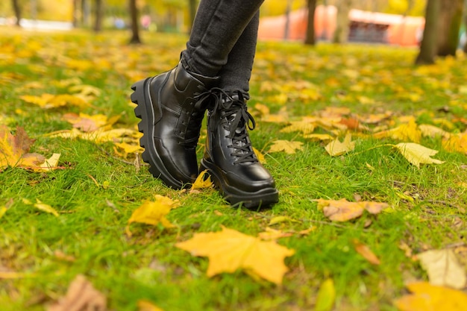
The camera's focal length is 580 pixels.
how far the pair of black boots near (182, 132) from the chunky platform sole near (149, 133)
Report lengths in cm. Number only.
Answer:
6.9
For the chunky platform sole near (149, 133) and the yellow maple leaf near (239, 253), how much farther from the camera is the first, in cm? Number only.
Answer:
30.6
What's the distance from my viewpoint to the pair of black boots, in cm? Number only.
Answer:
117.1
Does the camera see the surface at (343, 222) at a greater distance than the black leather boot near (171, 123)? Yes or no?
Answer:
No
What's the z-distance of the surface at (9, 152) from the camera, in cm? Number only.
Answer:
114.3
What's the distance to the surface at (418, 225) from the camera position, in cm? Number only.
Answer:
99.5
